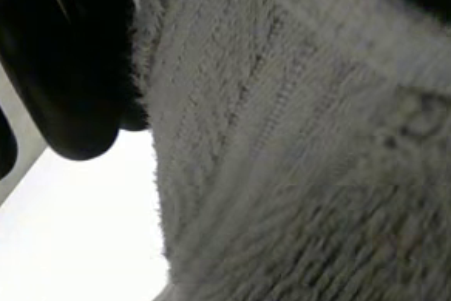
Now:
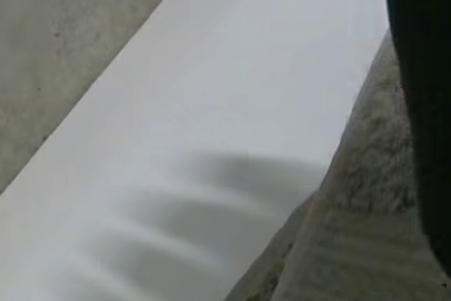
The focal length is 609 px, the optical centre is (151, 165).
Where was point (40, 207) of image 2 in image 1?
out of view
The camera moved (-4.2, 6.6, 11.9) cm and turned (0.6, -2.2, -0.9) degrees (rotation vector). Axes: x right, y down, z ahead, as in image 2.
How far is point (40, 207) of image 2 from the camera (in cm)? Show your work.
In image 1: out of view, so can't triangulate
Estimated depth ≈ 40.5 cm
